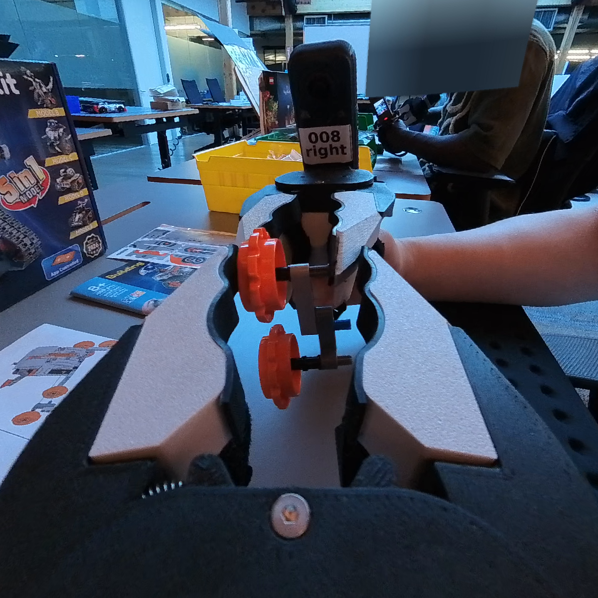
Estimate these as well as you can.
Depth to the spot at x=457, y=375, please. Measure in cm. 7.8
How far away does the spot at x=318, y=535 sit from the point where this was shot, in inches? 2.0
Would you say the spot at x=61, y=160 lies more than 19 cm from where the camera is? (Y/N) Y.
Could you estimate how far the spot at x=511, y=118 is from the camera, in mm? 791
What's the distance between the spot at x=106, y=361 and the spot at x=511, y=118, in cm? 101.6
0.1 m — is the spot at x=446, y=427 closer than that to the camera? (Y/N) Y.
